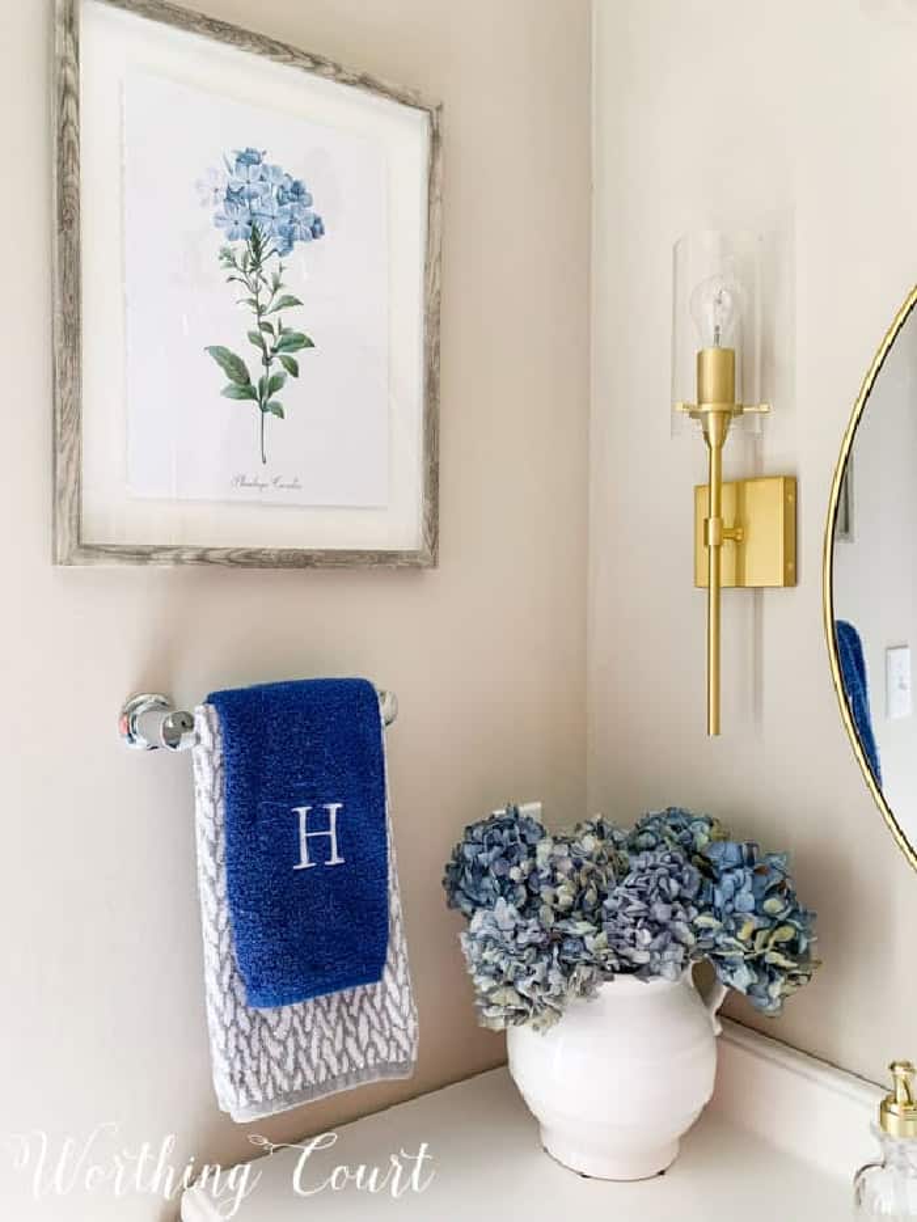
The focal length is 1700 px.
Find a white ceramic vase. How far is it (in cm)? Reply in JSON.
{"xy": [620, 1074], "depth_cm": 148.1}
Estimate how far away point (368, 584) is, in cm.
164.5
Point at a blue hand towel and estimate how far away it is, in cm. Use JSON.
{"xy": [304, 836], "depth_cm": 150.3}
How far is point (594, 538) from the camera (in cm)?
182.3
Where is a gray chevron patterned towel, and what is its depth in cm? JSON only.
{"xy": [299, 1031], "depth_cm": 149.8}
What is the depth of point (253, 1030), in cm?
147.4
